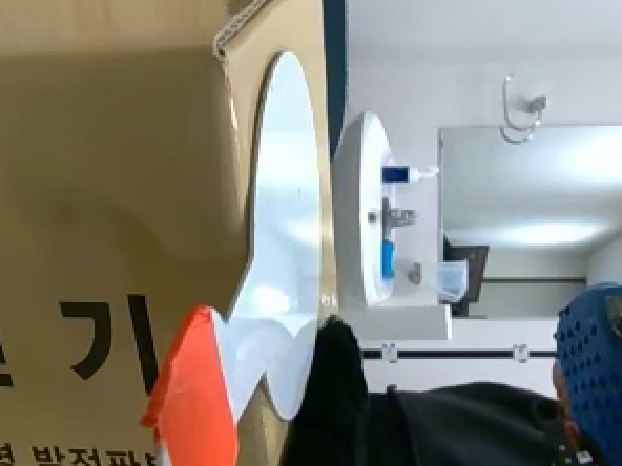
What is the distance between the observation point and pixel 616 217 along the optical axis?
3.06m

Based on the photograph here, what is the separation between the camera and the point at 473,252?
2.97m

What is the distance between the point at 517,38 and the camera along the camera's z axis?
2615mm

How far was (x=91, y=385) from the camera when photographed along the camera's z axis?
5.72 inches

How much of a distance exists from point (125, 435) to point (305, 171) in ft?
0.20

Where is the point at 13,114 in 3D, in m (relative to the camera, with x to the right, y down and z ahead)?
(-0.044, -0.018, 0.123)

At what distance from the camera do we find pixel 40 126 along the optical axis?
0.404 ft

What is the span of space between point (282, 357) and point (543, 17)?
99.29 inches

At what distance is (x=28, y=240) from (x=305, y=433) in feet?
0.22

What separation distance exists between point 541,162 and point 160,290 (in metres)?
2.85

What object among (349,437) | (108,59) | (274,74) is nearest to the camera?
(108,59)

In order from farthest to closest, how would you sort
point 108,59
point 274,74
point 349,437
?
point 349,437 → point 274,74 → point 108,59

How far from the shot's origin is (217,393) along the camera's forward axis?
108mm

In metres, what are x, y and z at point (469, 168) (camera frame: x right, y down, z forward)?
(0.558, -0.221, 2.928)

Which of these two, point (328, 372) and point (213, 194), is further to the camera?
point (328, 372)

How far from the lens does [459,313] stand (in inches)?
115.88

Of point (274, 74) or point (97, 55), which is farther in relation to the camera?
point (274, 74)

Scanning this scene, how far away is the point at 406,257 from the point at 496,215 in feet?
1.89

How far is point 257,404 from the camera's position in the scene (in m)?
0.14

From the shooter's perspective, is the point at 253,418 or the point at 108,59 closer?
the point at 108,59

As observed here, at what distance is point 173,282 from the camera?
0.435 feet

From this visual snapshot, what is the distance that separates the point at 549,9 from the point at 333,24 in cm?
199.3

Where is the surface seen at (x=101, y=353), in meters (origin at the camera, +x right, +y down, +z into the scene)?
(-0.036, 0.021, 0.141)
